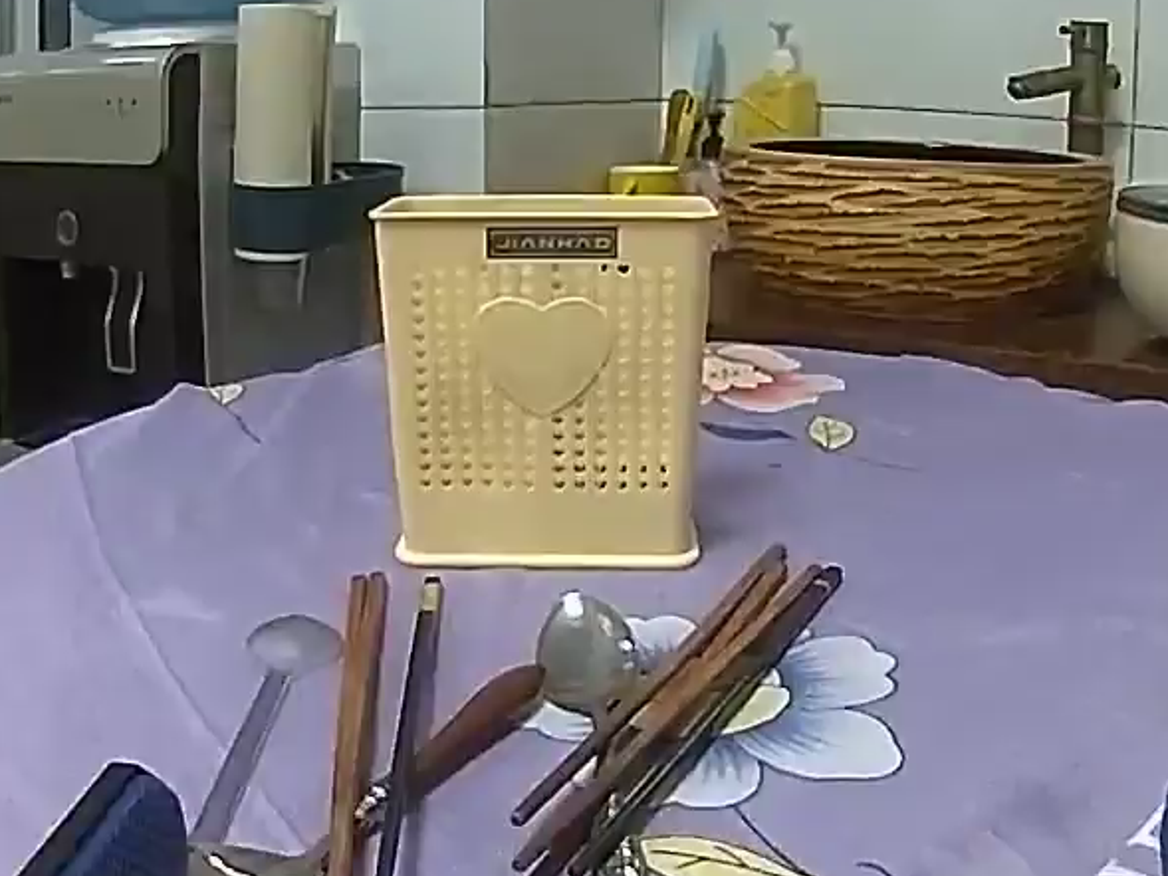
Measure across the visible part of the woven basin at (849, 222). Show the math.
Physical size: about 15.0 cm
Opposite edges: (912, 314), (919, 142)
Size in the image = sqrt((919 - 912)^2 + (314 - 142)^2) = 172 px
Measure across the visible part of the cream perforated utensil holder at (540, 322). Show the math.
Physical size: about 13.1 cm
Opposite edges: (387, 379), (701, 382)
Size in the image = sqrt((701 - 387)^2 + (382 - 379)^2) = 314 px
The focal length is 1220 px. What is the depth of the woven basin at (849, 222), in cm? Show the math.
Distance from the camera = focal length * physical size / size in the image = 1220 * 15.0 / 172 = 106.4 cm
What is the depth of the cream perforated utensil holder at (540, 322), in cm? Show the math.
Distance from the camera = focal length * physical size / size in the image = 1220 * 13.1 / 314 = 50.9 cm
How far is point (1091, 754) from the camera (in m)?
0.363
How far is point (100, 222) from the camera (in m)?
1.050
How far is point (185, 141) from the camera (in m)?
1.010
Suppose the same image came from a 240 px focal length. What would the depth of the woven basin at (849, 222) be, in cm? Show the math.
Distance from the camera = focal length * physical size / size in the image = 240 * 15.0 / 172 = 20.9 cm
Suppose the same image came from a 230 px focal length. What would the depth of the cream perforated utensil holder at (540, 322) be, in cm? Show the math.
Distance from the camera = focal length * physical size / size in the image = 230 * 13.1 / 314 = 9.6 cm
